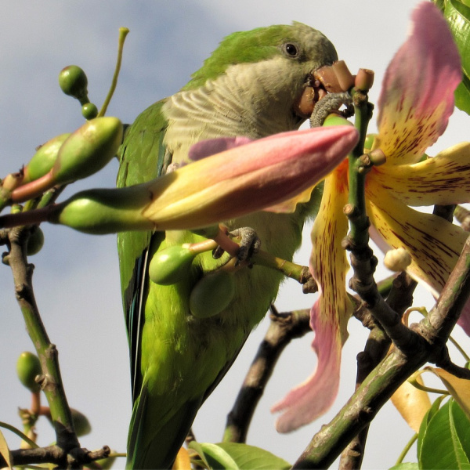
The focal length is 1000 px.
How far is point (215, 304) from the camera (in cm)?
44.5
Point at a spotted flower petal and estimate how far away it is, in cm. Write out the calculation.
Position in the image: (323, 308)
Opposite edges: (309, 421), (342, 164)
Span in pixels = √((342 - 309)² + (421 - 164)²) = 259 px
True span ≈ 10.0 cm
Depth = focal length × true span / span in pixels = 1000 × 10.0 / 259 = 38.6 cm
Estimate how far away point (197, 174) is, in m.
0.306
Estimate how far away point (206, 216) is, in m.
0.302
